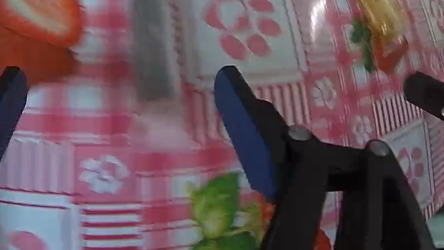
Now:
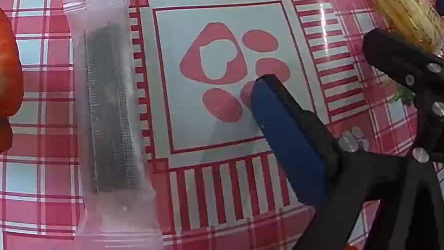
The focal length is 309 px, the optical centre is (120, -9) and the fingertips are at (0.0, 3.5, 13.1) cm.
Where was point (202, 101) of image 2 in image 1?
[219, 43]
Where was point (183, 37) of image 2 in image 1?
out of view
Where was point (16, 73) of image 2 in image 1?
[76, 14]
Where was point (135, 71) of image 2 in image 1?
[170, 15]
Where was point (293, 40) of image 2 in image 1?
[285, 8]
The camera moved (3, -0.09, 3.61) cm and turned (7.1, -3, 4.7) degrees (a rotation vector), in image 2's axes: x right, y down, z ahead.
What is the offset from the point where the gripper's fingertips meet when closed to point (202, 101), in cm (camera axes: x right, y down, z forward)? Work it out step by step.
Match in image 1: (219, 43)
Lens distortion: large, but it mostly cancels out here
Corrected for the turn = (219, 43) rotated by (-7.1, 3, -4.7) degrees = (246, 75)
Shift in x = 246 - 202 = 44 px
Pixels from centre = 246 - 120 = 126 px
Depth = (focal length * move right - pixels from centre * move ahead) / shift = (309 * 3 - 126 * 3.61) / 44 = (927 - 454.86) / 44 = 472.14 / 44 = 10.7 cm
Right of the camera ≈ 3.1 cm
Down from the camera ≈ 4.1 cm
Offset = (right, down, depth) - fingertips = (3.1, 4.1, 10.7) - (0.0, 3.5, 13.1) = (3.1, 0.6, -2.4) cm
Would the fingertips close on that exact spot? maybe
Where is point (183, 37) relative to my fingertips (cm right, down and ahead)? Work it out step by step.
Match in image 1: out of view, so can't triangulate
Depth by eye ≈ 12.4 cm
Right of the camera = (x - centre x) * depth / focal length = (183 - 120) * 12.4 / 309 = 2.5 cm
Down from the camera = (y - centre y) * depth / focal length = (37 - (-9)) * 12.4 / 309 = 1.8 cm
Offset = (right, down, depth) - fingertips = (2.5, 1.8, 12.4) - (0.0, 3.5, 13.1) = (2.5, -1.7, -0.7) cm
Would the fingertips close on that exact spot? maybe
